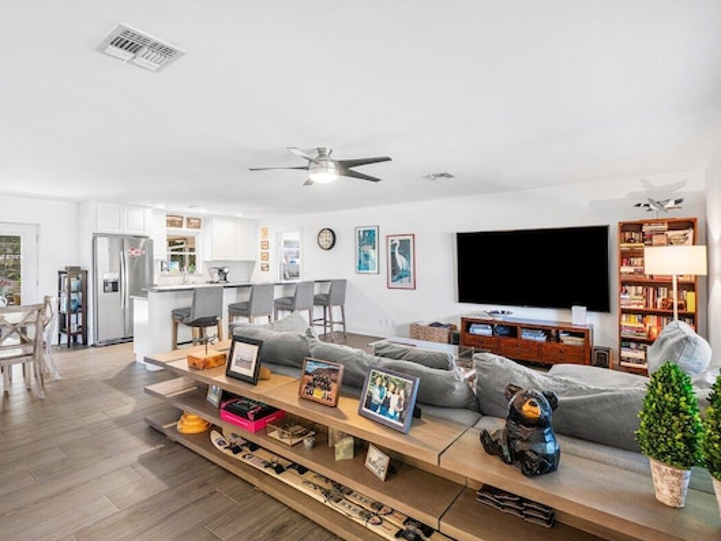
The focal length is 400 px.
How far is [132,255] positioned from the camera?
20.8 ft

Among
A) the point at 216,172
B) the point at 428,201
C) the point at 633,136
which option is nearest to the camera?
the point at 633,136

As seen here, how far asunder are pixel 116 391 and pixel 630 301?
5562mm

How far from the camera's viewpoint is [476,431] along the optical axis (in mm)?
1769

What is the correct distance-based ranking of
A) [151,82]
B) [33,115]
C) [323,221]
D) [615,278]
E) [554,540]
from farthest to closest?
[323,221], [615,278], [33,115], [151,82], [554,540]

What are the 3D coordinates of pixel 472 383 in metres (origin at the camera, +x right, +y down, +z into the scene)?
(0.62, 0.63, 2.29)

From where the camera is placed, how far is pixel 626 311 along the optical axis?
4.69 m

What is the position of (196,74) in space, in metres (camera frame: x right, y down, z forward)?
(-0.86, -1.03, 2.02)

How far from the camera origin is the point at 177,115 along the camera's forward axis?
256 cm

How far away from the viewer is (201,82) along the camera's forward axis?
2116 mm

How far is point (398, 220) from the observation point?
6740mm

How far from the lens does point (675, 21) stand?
1.72 meters

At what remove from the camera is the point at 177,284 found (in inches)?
300

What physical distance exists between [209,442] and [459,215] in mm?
4705

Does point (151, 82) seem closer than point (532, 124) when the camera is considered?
Yes

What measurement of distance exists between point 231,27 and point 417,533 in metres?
2.30

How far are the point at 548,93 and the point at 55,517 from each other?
11.8 ft

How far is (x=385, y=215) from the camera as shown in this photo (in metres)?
6.90

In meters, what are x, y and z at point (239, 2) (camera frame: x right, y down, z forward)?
(-0.46, -1.02, 1.46)

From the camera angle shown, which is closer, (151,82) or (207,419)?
(151,82)

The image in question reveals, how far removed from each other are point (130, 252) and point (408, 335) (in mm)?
4749

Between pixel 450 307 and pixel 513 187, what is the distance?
198 cm

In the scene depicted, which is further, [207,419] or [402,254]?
[402,254]
